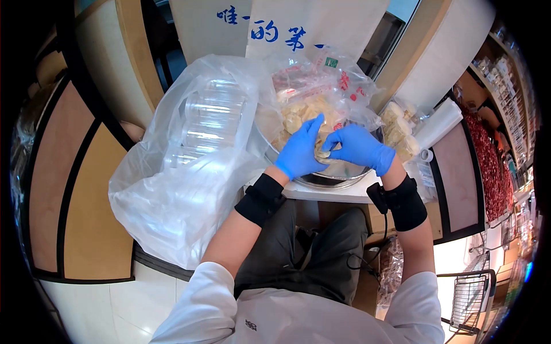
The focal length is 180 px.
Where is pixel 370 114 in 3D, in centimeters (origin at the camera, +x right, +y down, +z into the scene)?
(26.6, -16.3, 44.1)

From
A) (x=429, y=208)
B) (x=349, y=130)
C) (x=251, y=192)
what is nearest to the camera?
(x=349, y=130)

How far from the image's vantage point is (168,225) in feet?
0.753

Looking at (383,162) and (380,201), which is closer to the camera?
(383,162)

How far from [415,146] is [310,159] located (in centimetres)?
38.6

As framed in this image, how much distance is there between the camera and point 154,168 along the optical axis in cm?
36.1

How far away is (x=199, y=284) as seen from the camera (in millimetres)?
216

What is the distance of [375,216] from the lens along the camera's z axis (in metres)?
0.574

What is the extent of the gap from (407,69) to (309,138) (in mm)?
542

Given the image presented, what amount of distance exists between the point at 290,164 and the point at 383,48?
746 millimetres

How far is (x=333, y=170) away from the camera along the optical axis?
1.737 feet

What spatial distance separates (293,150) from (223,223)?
20.7 centimetres

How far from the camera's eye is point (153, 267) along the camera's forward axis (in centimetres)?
70.1

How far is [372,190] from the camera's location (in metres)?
0.341

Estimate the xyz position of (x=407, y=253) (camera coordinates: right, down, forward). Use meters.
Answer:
(0.267, 0.172, 0.263)

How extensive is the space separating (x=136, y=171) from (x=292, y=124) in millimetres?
465

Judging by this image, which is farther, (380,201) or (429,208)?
(429,208)

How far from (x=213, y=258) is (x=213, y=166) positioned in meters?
0.171

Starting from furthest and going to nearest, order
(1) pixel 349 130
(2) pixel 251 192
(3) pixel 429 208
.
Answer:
(3) pixel 429 208
(2) pixel 251 192
(1) pixel 349 130

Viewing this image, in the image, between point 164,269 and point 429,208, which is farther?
point 164,269

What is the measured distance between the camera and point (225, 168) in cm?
30.3

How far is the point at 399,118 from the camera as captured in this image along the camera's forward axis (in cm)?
48.7

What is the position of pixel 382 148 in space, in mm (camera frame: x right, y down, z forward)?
(192, -41, 283)
